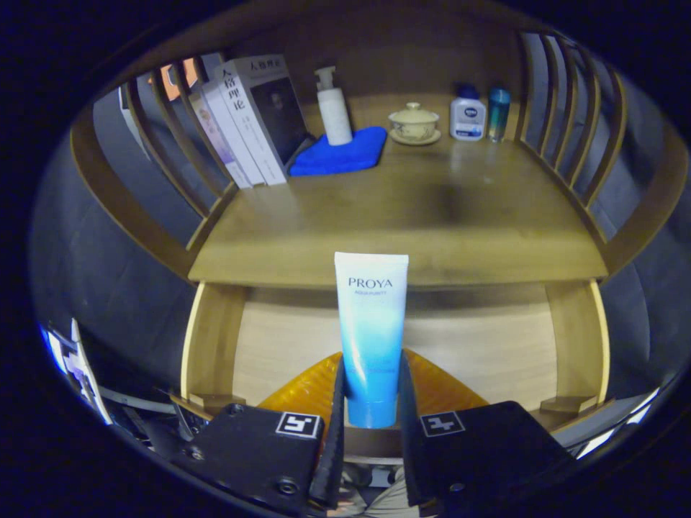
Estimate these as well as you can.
Operator: Ranking the blue cloth @ (340, 155) and the surface at (473, 209) by distance from the camera, which comes out farther? Use a full sentence.
Robot: Of the two, the blue cloth @ (340, 155) and the surface at (473, 209), the farther is the blue cloth @ (340, 155).
Operator: Report the point-to-point distance between the lidded ceramic cup @ (414, 123) and the white pump bottle @ (332, 108). Use a full sentence.
Robot: The Euclidean distance from the lidded ceramic cup @ (414, 123) to the white pump bottle @ (332, 108) measures 141 millimeters.
Operator: Find the distance between the blue can @ (498, 111) and the camera. Use a full sentence.
Robot: From where the picture was taken, the blue can @ (498, 111) is about 259 millimeters away.
Operator: Please tell me the depth of the white-and-blue cosmetic tube @ (371, 324) as seen from the camera. Use a full sentence.
Robot: In this image, the depth of the white-and-blue cosmetic tube @ (371, 324) is roughly 118 millimeters.
Operator: Work out how far the open drawer @ (210, 345) is from the camera's viewpoint. Use a full sentence.
Robot: The z-distance from the camera to the open drawer @ (210, 345) is 270 millimeters.
Operator: Is the wooden countertop @ (427, 208) less than 120 millimeters from the camera? Return a boolean.
Robot: false
Operator: quick check: the small white bottle @ (467, 115) or the surface at (339, 399) closer to cam? Use a full sentence.
Robot: Between the small white bottle @ (467, 115) and the surface at (339, 399), the one more in the foreground is the surface at (339, 399).
